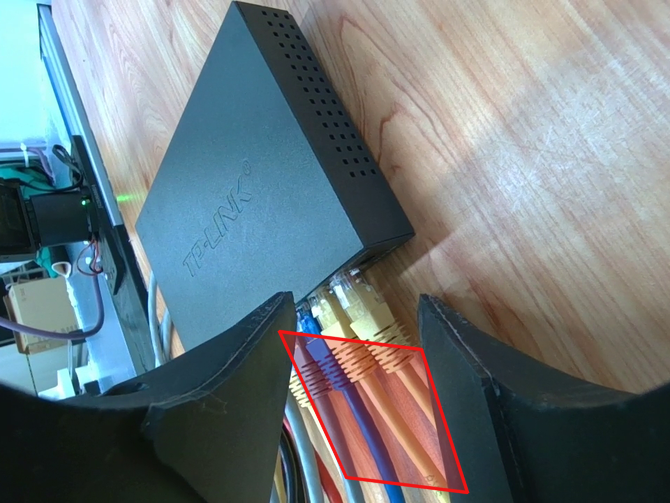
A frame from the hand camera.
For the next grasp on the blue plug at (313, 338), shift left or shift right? Left
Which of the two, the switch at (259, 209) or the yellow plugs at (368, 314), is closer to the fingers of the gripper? The yellow plugs
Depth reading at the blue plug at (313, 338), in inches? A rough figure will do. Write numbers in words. Seven inches
